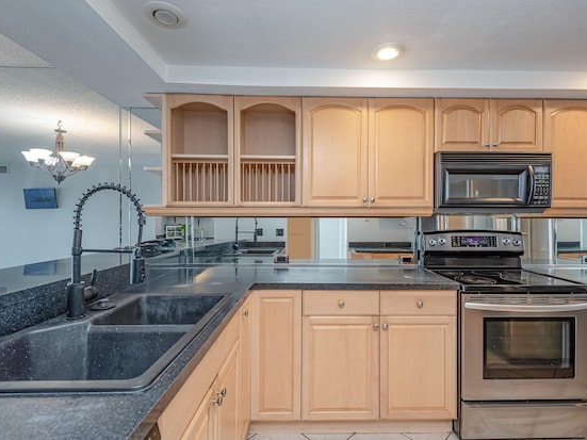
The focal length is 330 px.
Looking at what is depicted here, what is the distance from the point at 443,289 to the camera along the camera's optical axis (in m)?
1.79

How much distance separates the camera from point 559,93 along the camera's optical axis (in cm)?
197

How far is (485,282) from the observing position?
5.91 ft

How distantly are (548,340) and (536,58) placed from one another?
157cm

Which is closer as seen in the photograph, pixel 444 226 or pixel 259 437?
pixel 259 437

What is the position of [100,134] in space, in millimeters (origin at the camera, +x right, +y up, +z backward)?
(-1623, 721, -2877)

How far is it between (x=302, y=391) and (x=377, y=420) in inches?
18.3

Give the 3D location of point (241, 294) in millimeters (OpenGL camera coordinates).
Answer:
(-242, -351, -1562)

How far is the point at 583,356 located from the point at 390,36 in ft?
6.50

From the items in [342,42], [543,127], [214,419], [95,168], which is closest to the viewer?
[214,419]

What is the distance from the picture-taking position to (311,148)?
2.14m

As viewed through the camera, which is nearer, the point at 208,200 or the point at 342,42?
the point at 342,42

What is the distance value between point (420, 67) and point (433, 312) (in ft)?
4.72

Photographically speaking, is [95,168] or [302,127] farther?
[95,168]

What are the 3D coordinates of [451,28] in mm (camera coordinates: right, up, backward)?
(757, 918, -1530)

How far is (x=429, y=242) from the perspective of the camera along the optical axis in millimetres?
2239

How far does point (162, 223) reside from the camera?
2669mm

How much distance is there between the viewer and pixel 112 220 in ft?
9.11

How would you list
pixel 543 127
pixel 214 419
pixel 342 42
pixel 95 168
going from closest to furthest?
1. pixel 214 419
2. pixel 342 42
3. pixel 543 127
4. pixel 95 168

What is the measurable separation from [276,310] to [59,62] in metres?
1.73

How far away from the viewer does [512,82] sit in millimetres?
1936

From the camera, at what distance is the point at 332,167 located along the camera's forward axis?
214 centimetres

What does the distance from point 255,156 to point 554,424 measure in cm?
231
